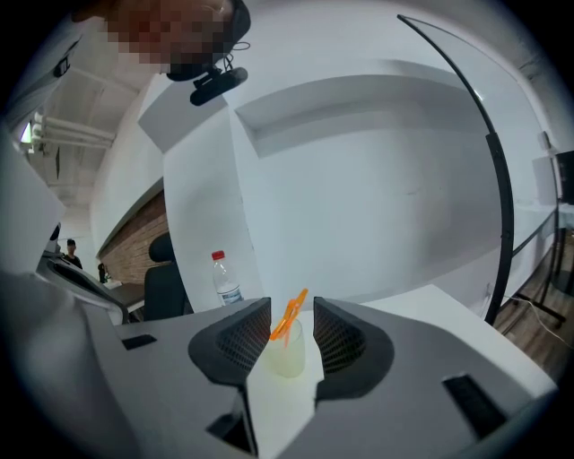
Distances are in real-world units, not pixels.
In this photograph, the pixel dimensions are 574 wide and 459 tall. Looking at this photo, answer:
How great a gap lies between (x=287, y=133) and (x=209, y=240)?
1.669 ft

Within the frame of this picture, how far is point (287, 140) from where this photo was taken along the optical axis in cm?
49.8

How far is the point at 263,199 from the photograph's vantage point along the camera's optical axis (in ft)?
1.540

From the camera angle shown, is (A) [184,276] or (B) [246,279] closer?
(B) [246,279]

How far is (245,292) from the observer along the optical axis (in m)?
0.363

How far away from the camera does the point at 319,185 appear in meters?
0.479

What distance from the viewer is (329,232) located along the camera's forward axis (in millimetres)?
478

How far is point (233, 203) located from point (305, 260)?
0.327 m

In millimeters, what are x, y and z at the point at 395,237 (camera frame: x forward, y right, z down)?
(414, 394, 35)

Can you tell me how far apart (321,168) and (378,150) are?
23.8cm

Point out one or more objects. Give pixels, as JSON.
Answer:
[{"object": "star stick", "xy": [290, 318]}, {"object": "cup", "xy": [288, 352]}]

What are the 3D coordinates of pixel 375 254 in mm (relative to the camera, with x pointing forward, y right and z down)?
(436, 319, 97)

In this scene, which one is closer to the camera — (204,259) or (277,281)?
(204,259)

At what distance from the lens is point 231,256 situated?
367 millimetres

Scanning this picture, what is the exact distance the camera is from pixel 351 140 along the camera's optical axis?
43.9cm

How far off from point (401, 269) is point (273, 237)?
501 millimetres

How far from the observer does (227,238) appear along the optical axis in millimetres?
368
